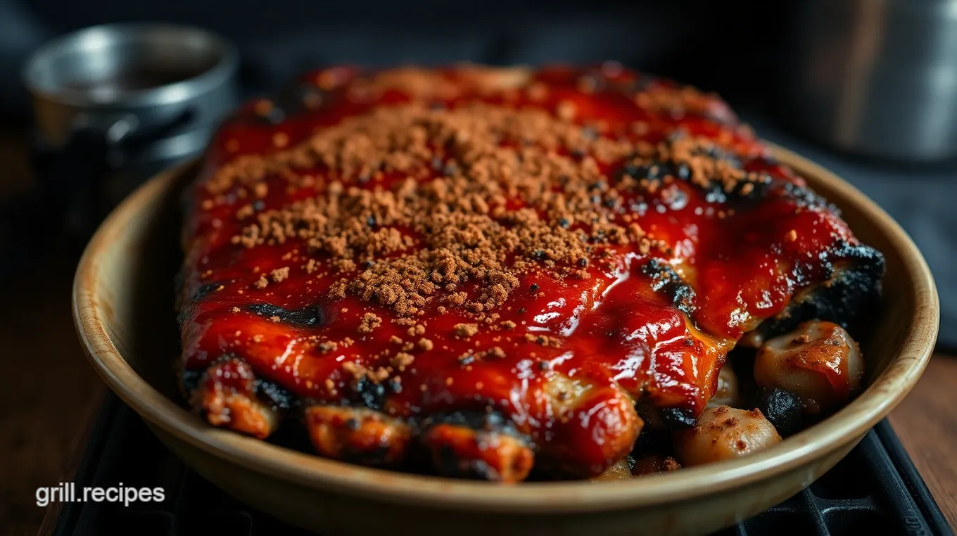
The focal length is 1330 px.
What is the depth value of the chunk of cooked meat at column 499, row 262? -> 0.443 m
